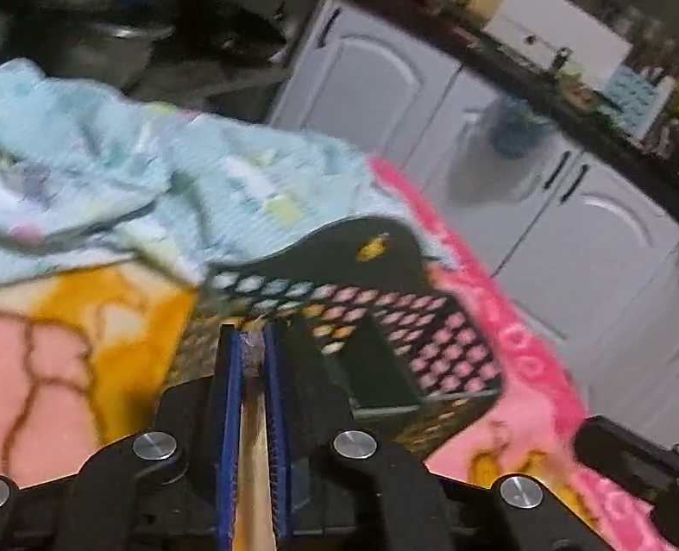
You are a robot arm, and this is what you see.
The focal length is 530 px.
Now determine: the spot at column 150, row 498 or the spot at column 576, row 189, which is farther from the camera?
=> The spot at column 576, row 189
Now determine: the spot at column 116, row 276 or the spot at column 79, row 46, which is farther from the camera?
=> The spot at column 79, row 46
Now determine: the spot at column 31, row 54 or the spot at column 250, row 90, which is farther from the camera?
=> The spot at column 250, row 90
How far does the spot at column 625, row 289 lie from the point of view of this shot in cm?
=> 143.5 cm
